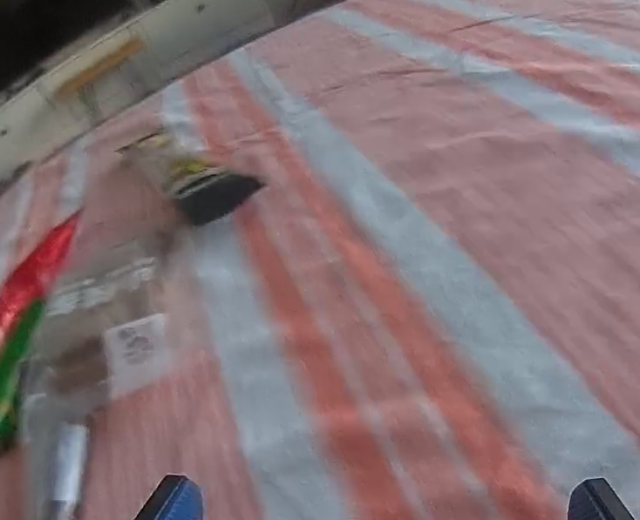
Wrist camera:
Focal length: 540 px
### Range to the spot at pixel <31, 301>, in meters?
0.287

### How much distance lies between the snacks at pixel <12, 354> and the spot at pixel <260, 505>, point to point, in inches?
6.8

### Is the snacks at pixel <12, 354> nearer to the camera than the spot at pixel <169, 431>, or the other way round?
spot at pixel <169, 431>

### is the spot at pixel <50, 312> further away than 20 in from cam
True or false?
False

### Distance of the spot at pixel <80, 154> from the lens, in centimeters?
51.5

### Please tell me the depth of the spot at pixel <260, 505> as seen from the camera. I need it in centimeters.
15.5

